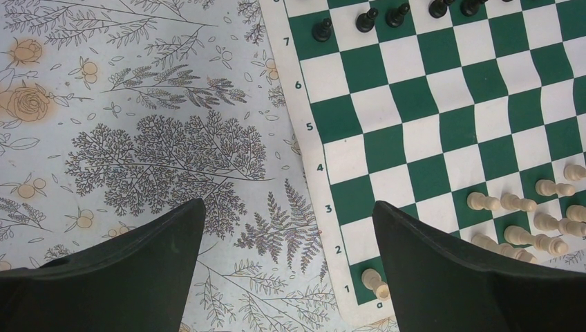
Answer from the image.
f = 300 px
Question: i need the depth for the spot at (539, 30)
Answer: 28.2 cm.

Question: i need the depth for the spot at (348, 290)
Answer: 26.4 cm.

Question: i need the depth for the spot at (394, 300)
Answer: 12.1 cm.

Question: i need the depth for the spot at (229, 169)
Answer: 24.8 cm.

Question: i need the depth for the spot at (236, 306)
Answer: 25.2 cm.

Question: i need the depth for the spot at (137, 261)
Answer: 8.2 cm.

